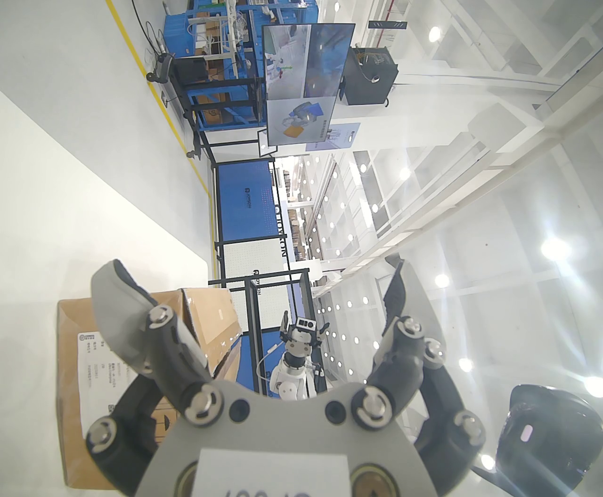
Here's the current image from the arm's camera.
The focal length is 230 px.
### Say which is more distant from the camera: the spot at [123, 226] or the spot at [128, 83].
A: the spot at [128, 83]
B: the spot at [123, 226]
A

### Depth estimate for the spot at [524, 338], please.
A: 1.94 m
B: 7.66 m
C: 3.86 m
C

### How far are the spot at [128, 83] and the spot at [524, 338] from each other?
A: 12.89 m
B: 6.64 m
B

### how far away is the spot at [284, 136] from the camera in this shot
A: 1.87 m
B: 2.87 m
B

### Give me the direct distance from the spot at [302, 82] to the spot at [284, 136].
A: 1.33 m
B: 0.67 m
B

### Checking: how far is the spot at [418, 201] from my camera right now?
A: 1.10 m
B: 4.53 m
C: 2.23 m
B

